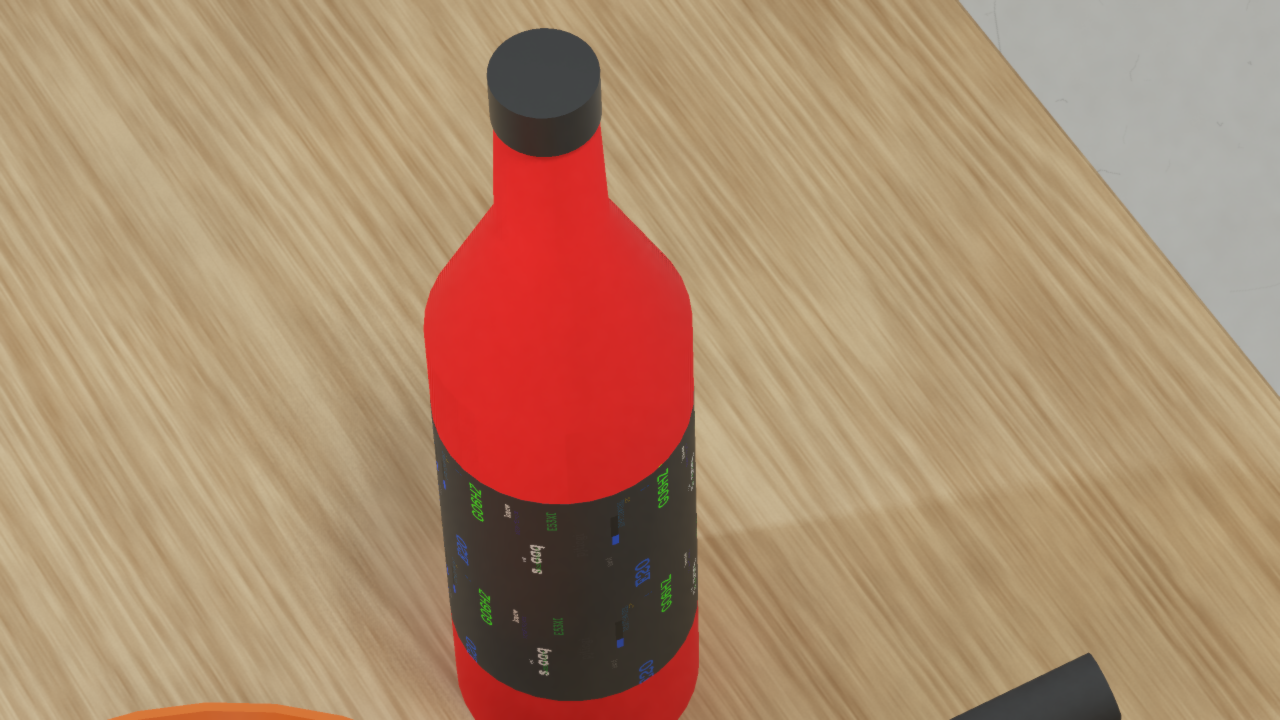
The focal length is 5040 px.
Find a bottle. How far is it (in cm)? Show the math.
Position in the image: (564, 421)
Edge pixels: (428, 378), (693, 371)
Apparent size = √((693 − 428)² + (378 − 371)²) = 265 px
Actual size ≈ 7.5 cm
Depth = focal length × actual size / apparent size = 5040 × 7.5 / 265 = 142.6 cm
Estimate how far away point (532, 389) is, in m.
1.393
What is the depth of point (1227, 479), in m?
1.608
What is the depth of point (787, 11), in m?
1.719
